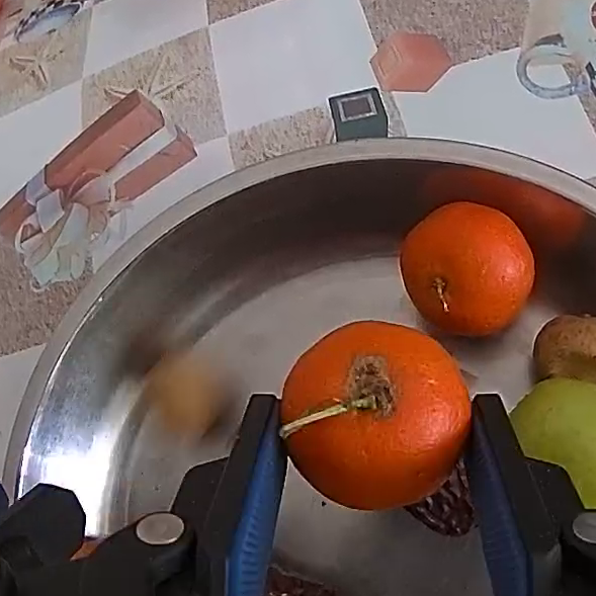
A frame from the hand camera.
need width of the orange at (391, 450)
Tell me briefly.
Width-wise, the orange at (391, 450) comes in at 3.5 cm.
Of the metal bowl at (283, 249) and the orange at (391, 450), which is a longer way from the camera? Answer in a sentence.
Of the pair the metal bowl at (283, 249) and the orange at (391, 450), the one farther out is the metal bowl.
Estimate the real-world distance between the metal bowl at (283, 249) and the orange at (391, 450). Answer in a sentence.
A straight line from the metal bowl at (283, 249) to the orange at (391, 450) would be 11.6 cm long.
